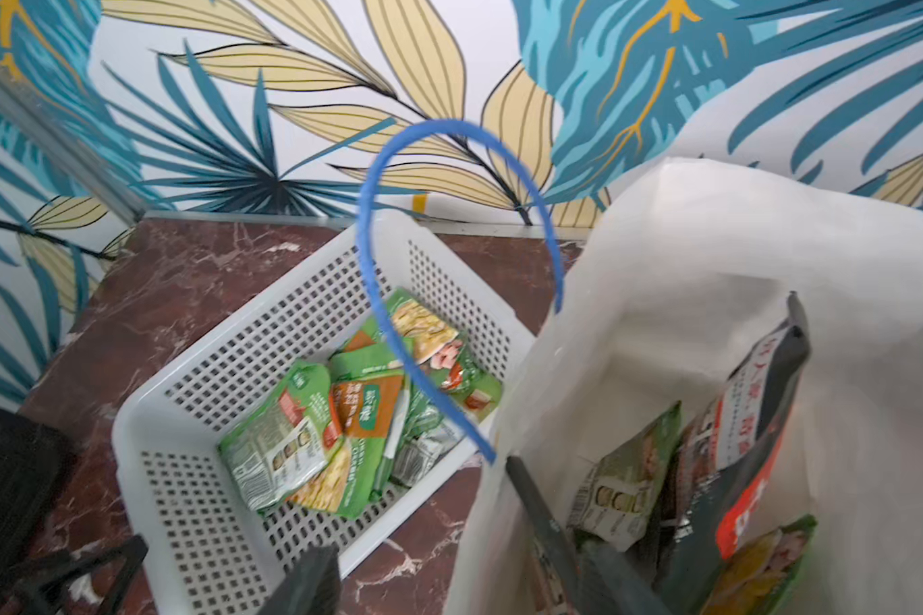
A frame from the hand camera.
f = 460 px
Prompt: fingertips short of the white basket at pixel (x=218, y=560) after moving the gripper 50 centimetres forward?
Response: No

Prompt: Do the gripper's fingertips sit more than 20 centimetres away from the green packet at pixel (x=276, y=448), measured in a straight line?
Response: Yes

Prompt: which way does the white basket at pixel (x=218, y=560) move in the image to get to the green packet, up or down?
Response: Up

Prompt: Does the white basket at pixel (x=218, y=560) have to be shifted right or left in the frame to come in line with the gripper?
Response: Right

